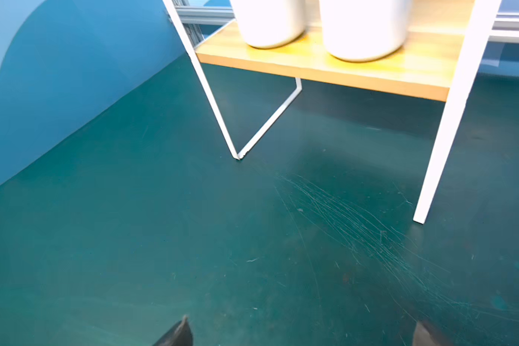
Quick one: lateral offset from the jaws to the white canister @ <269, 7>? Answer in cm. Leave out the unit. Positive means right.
-2.9
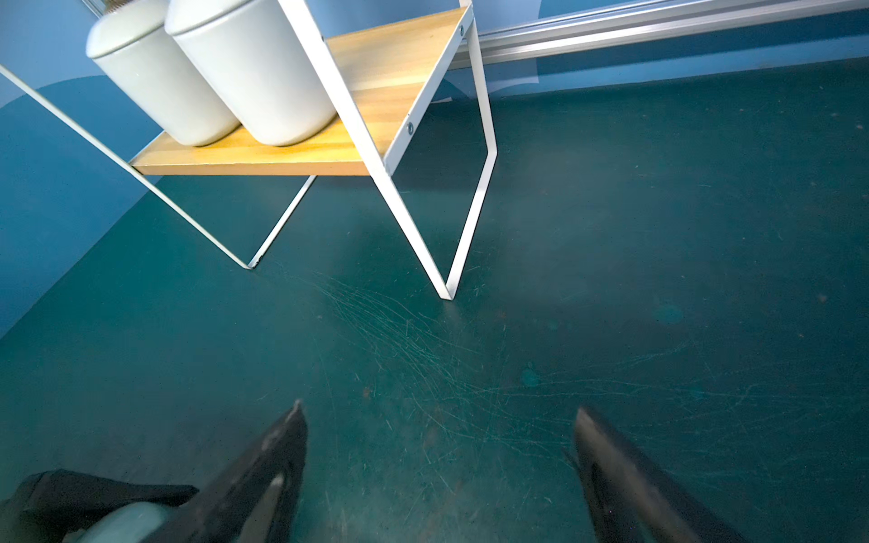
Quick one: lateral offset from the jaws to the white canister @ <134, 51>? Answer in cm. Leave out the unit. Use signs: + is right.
-21.6
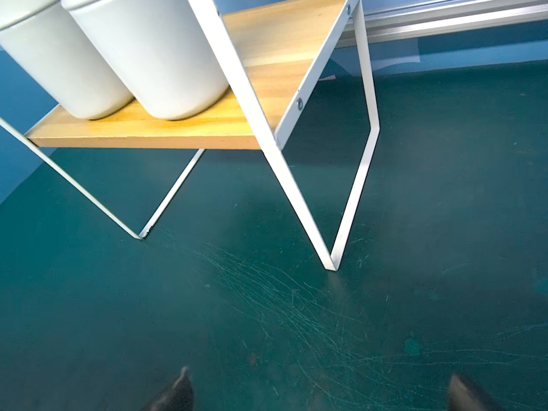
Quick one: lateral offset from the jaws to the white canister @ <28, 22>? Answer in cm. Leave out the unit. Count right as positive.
-21.1
